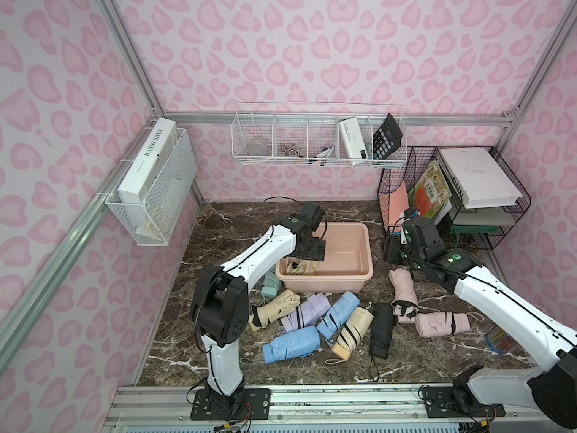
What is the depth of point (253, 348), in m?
0.85
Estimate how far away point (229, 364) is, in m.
0.59
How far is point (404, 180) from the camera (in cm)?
118.7
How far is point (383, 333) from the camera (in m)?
0.84
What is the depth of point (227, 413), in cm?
67.6
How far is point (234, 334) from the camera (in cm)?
51.1
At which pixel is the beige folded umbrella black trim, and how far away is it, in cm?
(288, 300), 87.1 cm
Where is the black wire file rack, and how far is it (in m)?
(471, 196), 0.895 m
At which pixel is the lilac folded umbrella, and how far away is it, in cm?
(311, 308), 88.3 cm
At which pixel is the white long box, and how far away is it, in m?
(137, 184), 0.670 m
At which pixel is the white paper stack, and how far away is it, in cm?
(481, 181), 95.5 cm
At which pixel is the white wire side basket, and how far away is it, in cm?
(152, 222), 74.0 cm
